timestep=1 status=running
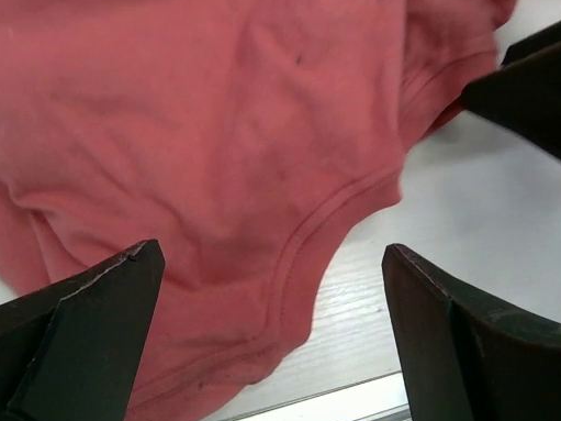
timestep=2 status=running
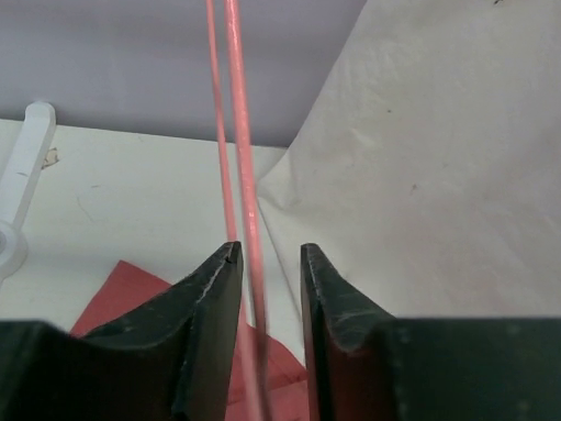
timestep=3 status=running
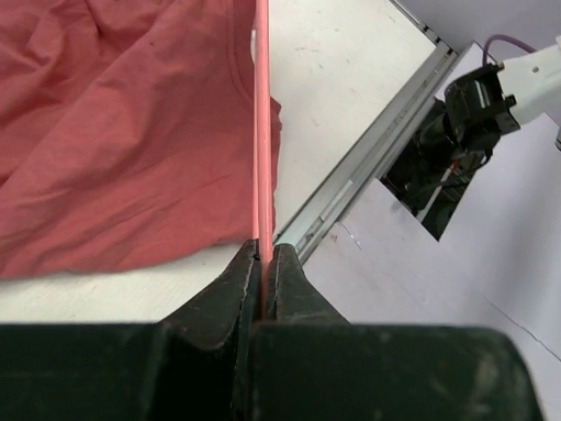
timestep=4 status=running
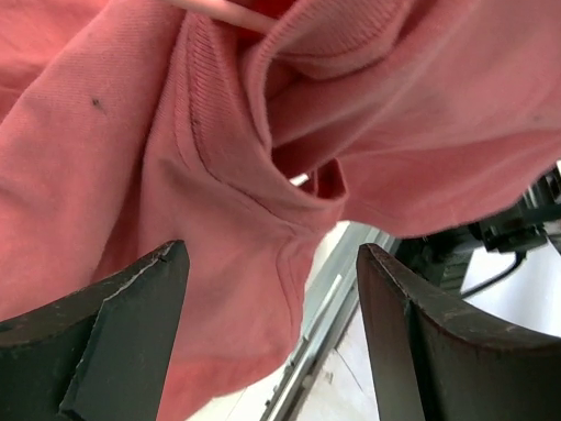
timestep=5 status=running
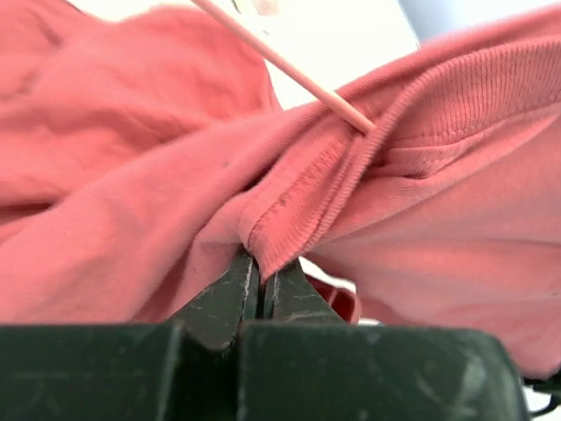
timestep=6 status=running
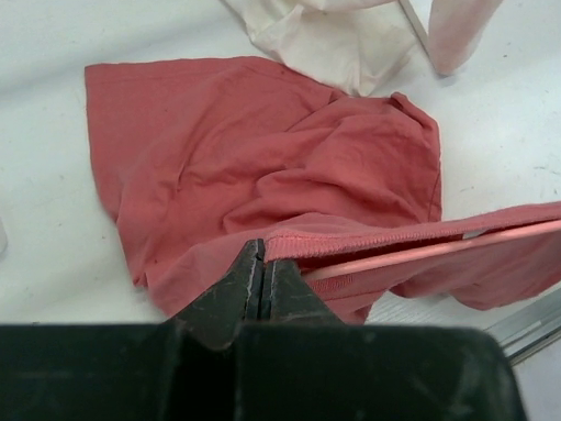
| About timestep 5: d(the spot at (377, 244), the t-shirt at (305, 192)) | 2.0 in |
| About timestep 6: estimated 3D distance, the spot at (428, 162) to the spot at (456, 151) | 2.8 in |
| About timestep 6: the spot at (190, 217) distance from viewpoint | 18.0 in |
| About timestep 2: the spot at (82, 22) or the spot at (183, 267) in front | The spot at (82, 22) |
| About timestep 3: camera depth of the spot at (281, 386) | 1.3 in |
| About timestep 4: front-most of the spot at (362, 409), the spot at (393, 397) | The spot at (393, 397) |
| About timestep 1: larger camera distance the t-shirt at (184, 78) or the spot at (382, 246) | The spot at (382, 246) |
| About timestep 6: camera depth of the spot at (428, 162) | 19.5 in |
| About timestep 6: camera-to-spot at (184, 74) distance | 20.0 in |
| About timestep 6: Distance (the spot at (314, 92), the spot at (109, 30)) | 10.1 in |
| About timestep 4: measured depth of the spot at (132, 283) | 4.1 in |
